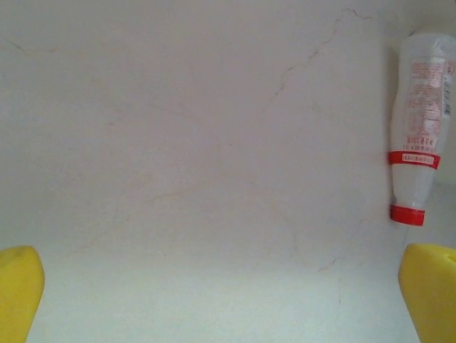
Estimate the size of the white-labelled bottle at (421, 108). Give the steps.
True span: about 20.1 cm
Opposite edges: (407, 224), (431, 34)
Apparent span = sqrt((431 - 407)^2 + (224 - 34)^2) = 192 px
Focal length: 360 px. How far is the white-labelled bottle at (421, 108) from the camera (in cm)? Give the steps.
Distance = focal length * true span / apparent span = 360 * 20.1 / 192 = 37.7 cm
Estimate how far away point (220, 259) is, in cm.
21.4
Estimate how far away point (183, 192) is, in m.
0.200
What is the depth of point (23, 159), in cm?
14.6
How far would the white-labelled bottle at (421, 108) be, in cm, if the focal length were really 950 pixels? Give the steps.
Distance = focal length * true span / apparent span = 950 * 20.1 / 192 = 99.5 cm
